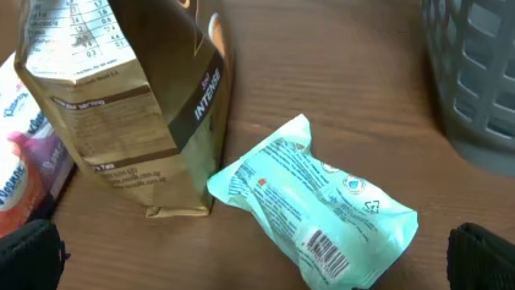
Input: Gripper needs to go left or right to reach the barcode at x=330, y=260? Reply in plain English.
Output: The side of the gripper that the barcode at x=330, y=260 is on is the right.
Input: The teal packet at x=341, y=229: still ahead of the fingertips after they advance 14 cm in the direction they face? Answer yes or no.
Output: No
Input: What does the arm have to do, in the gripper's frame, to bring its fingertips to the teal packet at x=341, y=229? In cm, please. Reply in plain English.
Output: In the gripper frame, the offset from the fingertips to the teal packet at x=341, y=229 is 4.8 cm right, 8.2 cm down and 9.1 cm forward.
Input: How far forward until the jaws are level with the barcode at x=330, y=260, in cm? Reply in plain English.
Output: In the gripper's forward direction, the gap from the tips to the barcode at x=330, y=260 measures 7.8 cm.
